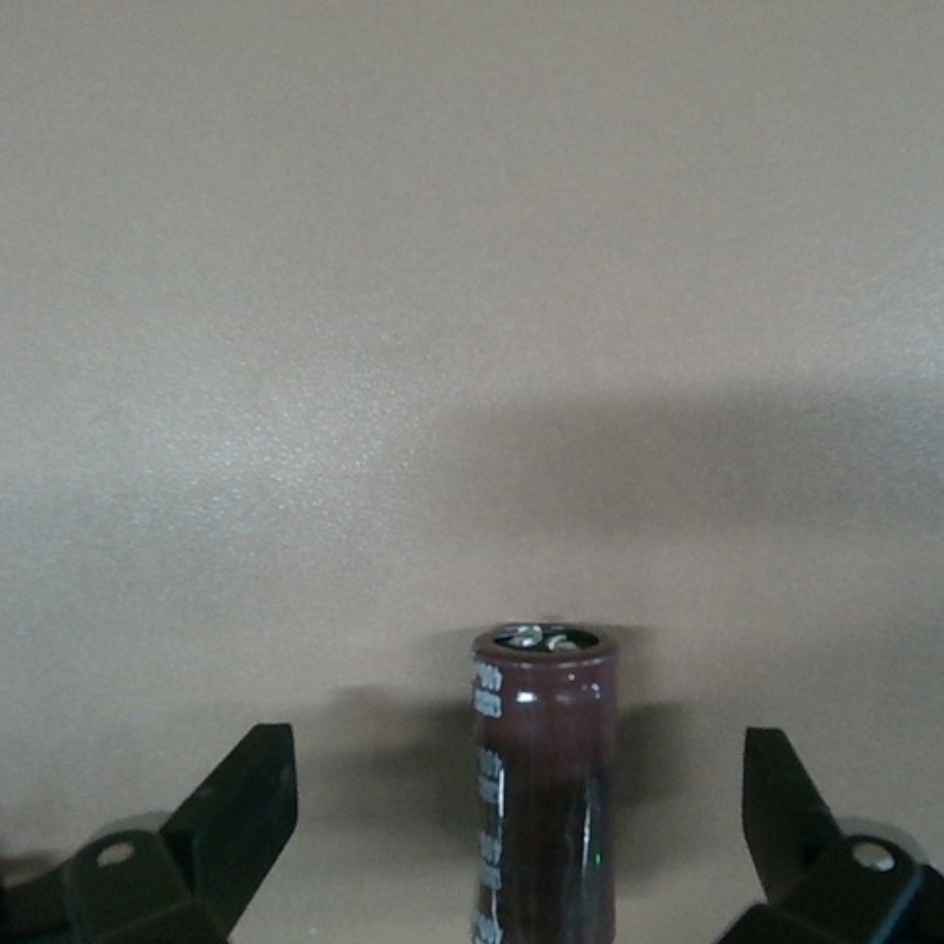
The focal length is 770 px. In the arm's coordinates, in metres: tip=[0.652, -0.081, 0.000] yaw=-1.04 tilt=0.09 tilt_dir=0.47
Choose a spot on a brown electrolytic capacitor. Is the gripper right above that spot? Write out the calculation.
Brown electrolytic capacitor: at (545, 677)
Spot straight below the gripper: (518, 768)
Offset right in the picture: about 0.007 m
Offset up in the picture: about 0.025 m
Picture right, in the arm's axes = (cos(yaw), sin(yaw)) = (cos(-1.04), sin(-1.04)) = (0.506, -0.862)
Picture up, in the arm's axes = (-sin(yaw), cos(yaw)) = (0.862, 0.506)
Move = offset right * picture right + offset up * picture up = 0.007 * (0.506, -0.862) + 0.025 * (0.862, 0.506) = (0.025, 0.007) m
Target = tip + move = (0.652, -0.081) + (0.025, 0.007) = (0.677, -0.074) m
Distance to move = sqrt(0.025^2 + 0.007^2) = 0.026 m
Lined up (within 0.02 m)? 0.026 >= 0.02, so no
